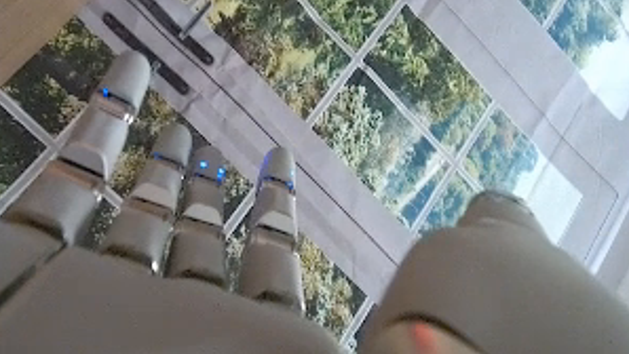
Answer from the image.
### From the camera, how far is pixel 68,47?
50.1 cm or so.

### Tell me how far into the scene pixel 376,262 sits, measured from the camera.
Estimated at 62.3 cm.

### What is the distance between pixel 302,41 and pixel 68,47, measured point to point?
It comes to 28.4 cm.

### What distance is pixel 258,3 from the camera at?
The depth is 59.4 cm.

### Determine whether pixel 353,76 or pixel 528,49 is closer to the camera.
It's pixel 353,76.

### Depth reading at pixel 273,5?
Roughly 60.1 cm from the viewpoint.

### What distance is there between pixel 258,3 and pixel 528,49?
About 43.3 cm apart.

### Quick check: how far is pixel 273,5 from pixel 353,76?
Just about 13.7 cm.

